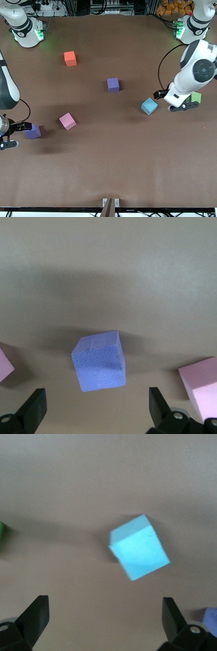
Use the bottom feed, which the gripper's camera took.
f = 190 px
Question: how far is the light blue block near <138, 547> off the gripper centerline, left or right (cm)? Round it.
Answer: I'd say 4 cm to the right.

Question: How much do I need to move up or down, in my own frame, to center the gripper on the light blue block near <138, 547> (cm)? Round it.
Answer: 4 cm up in the wrist view.

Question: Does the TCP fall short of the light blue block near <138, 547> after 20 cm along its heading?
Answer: Nope

